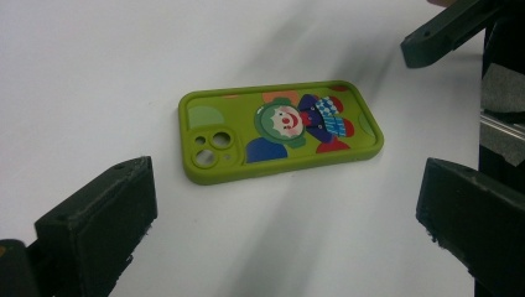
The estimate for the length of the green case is fifteen centimetres.
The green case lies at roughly twenty centimetres from the camera.
